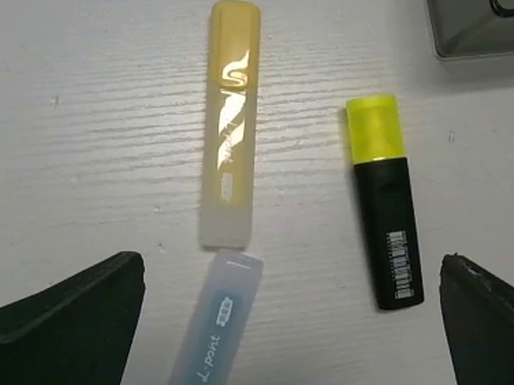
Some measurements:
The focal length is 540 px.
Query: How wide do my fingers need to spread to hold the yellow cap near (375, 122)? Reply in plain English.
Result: The breadth of the yellow cap near (375, 122) is about 2.5 cm.
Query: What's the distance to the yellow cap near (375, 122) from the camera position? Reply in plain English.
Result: The distance between the lens and the yellow cap near (375, 122) is 26.1 cm.
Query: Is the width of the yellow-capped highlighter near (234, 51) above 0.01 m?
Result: Yes
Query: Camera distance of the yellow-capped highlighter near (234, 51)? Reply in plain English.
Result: The yellow-capped highlighter near (234, 51) has a depth from the camera of 25.5 cm.
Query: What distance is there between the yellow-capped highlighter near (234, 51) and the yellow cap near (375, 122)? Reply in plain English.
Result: A string stretched from the yellow-capped highlighter near (234, 51) to the yellow cap near (375, 122) would measure 7.6 cm.
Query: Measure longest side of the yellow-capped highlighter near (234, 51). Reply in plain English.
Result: The longest side of the yellow-capped highlighter near (234, 51) is approximately 11.9 cm.
